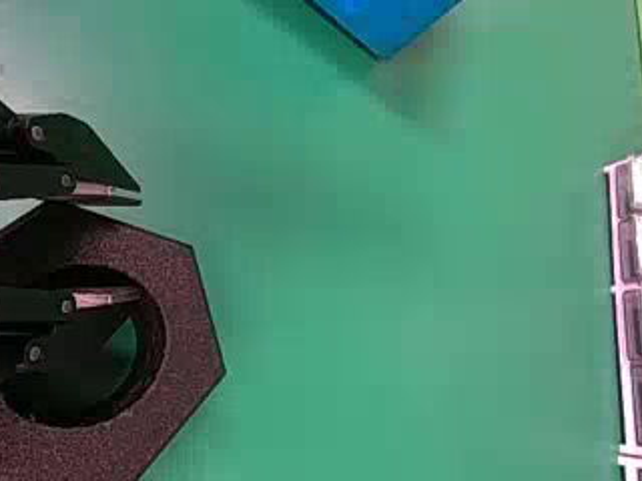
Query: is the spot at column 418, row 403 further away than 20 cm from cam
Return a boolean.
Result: true
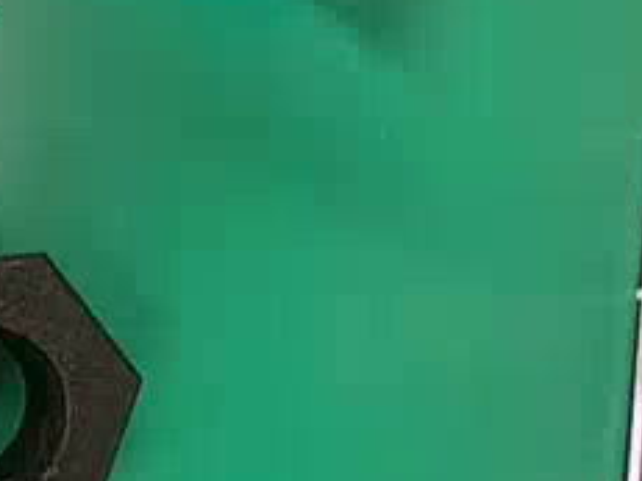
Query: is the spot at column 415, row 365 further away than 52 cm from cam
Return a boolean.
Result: false
